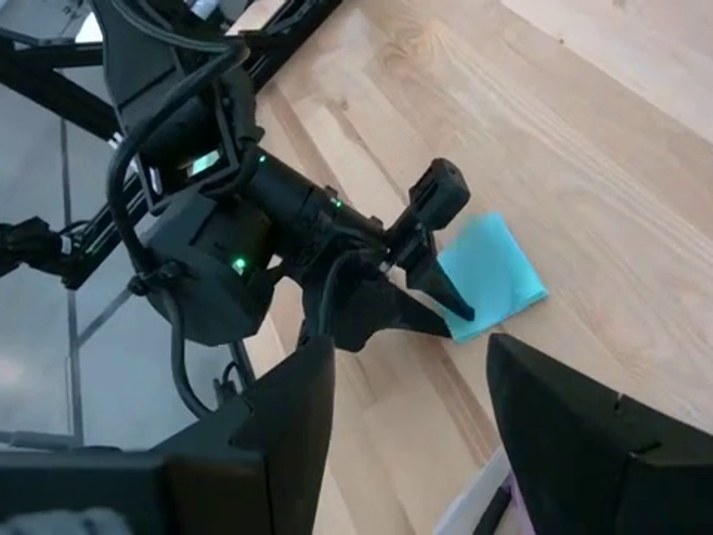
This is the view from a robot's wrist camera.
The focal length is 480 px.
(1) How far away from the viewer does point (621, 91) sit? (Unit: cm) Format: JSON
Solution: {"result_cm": 36.7}
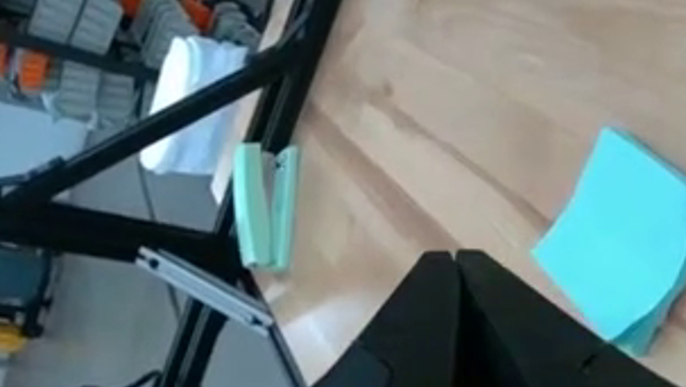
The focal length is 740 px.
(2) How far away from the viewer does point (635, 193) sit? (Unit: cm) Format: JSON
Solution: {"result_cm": 32.3}
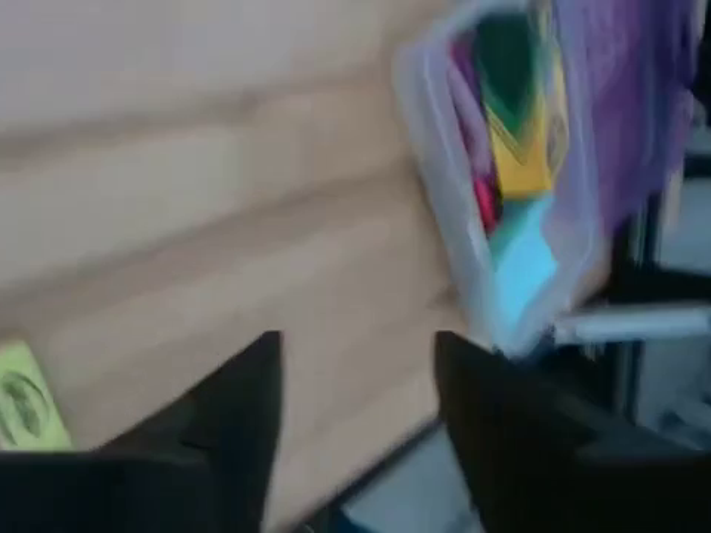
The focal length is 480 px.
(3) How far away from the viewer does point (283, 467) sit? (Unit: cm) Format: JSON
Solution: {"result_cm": 25.7}
